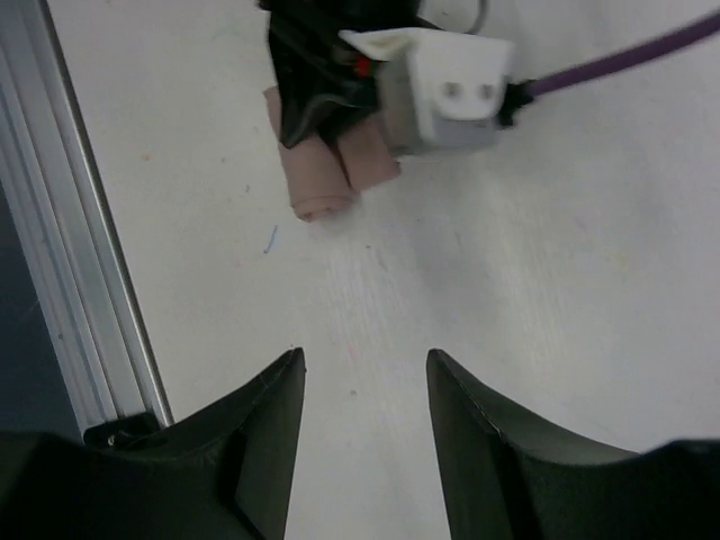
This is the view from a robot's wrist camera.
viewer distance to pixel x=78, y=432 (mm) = 398
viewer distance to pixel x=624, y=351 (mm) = 301
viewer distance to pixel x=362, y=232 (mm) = 333
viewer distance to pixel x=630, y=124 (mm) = 289
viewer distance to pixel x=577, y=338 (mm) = 307
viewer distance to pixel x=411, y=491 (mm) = 341
